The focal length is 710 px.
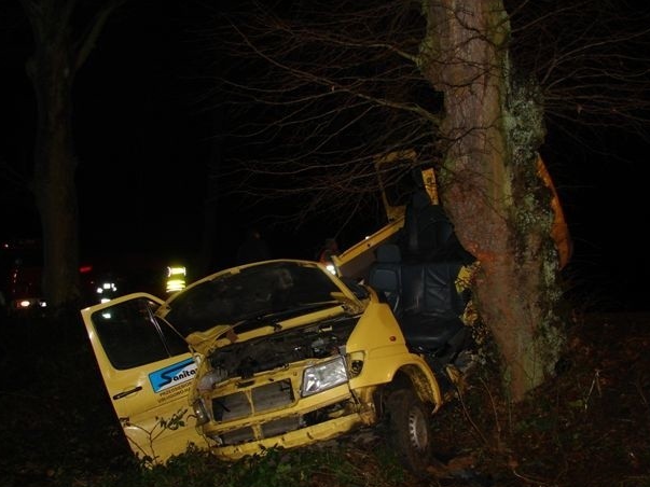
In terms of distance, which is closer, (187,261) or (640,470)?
(640,470)

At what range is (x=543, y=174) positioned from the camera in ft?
19.9

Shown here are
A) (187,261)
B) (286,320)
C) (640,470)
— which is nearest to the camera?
(640,470)

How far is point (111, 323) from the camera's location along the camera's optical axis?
5582 mm

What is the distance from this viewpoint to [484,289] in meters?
5.95

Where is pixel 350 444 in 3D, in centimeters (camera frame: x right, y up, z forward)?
(20, -153, 541)

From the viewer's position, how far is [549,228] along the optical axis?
5.95 metres

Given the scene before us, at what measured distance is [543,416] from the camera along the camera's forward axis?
220 inches

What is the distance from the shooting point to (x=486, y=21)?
5.71 metres

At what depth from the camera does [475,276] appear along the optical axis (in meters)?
6.05

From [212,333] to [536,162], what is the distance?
3.01m

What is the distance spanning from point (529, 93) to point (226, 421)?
3.55m

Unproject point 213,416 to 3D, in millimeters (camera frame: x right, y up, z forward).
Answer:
(-816, -1272, 5231)

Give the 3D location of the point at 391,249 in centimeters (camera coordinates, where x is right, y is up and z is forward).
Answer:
(72, -6, 768)

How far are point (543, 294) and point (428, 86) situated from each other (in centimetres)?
286

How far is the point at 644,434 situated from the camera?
16.7ft

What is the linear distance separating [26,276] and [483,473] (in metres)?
12.8

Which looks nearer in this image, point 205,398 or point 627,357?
point 205,398

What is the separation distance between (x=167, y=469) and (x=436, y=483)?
1900 millimetres

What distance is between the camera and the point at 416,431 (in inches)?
203

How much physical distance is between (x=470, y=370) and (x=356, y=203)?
6.24 ft

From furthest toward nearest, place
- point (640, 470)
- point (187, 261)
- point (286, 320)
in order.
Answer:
point (187, 261), point (286, 320), point (640, 470)

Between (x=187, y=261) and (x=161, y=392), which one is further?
(x=187, y=261)
